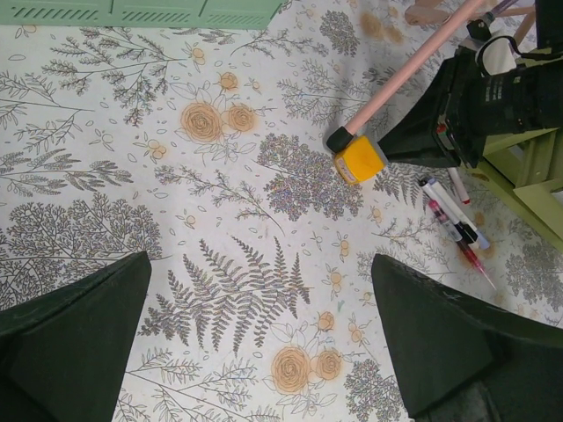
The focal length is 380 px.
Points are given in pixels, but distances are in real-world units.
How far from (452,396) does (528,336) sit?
2.5cm

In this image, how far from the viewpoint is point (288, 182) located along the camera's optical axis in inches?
14.93

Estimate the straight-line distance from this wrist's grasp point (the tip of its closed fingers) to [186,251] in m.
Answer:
0.180

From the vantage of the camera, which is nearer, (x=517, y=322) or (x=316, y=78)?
(x=517, y=322)

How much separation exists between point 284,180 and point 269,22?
6.63 inches

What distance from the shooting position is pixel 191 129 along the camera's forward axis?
340mm

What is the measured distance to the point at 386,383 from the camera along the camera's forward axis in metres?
0.383

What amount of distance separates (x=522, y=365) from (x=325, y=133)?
37.1 cm

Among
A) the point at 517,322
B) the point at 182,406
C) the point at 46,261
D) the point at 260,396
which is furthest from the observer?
the point at 260,396

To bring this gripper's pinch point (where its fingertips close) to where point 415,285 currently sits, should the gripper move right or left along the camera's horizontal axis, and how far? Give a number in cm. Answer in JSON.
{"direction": "right", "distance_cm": 4.7}

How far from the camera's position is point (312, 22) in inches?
17.57

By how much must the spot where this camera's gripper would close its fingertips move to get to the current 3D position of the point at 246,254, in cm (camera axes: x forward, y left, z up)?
(19.1, 2.3, -1.9)

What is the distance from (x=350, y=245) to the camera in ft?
1.312

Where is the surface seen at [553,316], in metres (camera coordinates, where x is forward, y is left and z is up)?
(0.552, -0.389, -0.151)

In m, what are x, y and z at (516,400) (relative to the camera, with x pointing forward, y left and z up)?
(0.066, -0.041, -0.033)

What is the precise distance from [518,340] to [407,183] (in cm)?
41.5

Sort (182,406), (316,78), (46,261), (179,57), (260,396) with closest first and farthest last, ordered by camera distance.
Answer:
(46,261), (182,406), (260,396), (179,57), (316,78)

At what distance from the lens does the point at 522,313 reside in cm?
51.8

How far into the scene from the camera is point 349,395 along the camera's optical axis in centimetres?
36.0

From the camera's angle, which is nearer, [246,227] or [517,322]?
[517,322]

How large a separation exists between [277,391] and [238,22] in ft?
1.156

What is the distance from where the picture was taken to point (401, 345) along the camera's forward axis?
120 mm

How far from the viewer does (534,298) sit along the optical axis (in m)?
0.538

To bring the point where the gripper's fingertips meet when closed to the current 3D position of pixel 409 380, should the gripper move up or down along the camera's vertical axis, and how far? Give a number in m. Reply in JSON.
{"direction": "down", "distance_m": 0.030}

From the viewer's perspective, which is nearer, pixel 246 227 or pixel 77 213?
pixel 77 213

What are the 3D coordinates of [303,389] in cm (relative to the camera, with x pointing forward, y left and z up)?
(33.8, -2.0, -16.0)

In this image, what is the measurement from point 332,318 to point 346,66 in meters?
0.293
